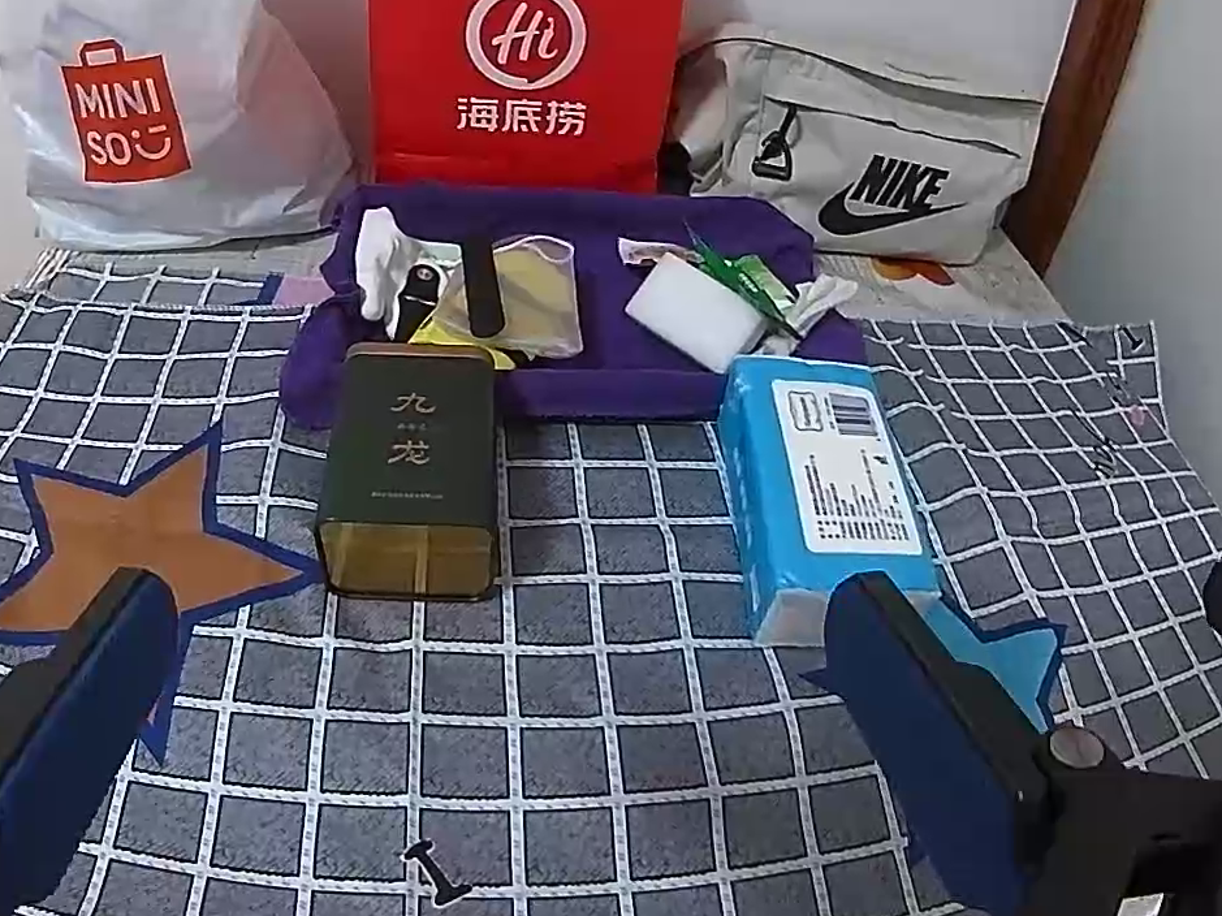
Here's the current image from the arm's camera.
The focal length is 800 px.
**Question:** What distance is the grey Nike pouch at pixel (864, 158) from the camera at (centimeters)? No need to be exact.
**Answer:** 58 cm

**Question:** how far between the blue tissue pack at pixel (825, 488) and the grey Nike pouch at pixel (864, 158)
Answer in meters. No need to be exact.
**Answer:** 0.34 m

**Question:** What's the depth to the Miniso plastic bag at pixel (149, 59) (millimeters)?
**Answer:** 443 mm

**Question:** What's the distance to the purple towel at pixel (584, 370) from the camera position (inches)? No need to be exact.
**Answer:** 18 in

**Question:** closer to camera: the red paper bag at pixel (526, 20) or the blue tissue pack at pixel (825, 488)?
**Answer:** the blue tissue pack

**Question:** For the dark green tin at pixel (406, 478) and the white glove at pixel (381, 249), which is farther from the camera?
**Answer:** the white glove

